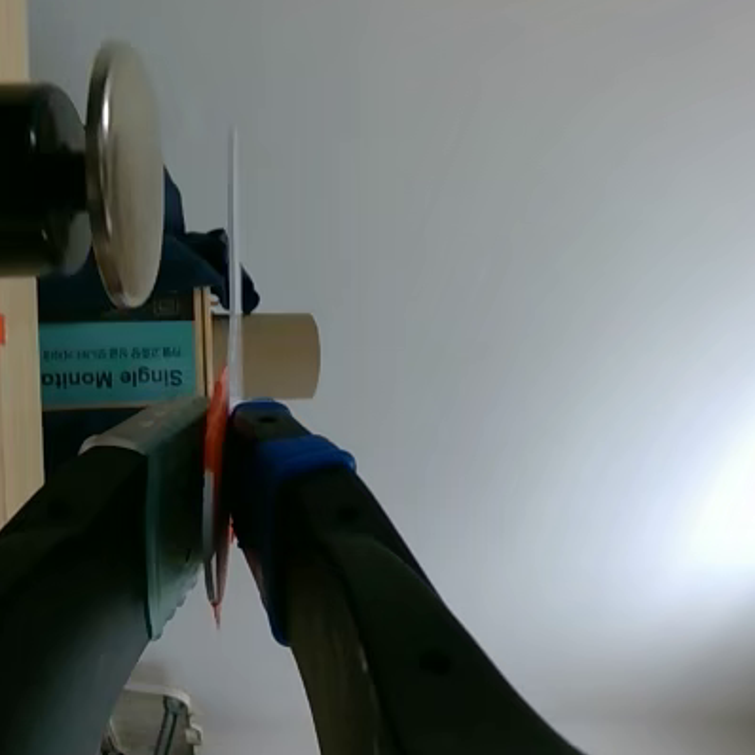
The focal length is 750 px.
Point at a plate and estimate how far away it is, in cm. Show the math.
Position in the image: (126, 173)
Opposite edges: (125, 44), (125, 308)
Size in the image = 308 - 44 = 264 px
True size ≈ 4.7 cm
Distance = focal length * true size / size in the image = 750 * 4.7 / 264 = 13.4 cm
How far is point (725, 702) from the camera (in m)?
2.17
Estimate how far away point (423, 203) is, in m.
1.04
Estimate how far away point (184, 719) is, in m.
2.06
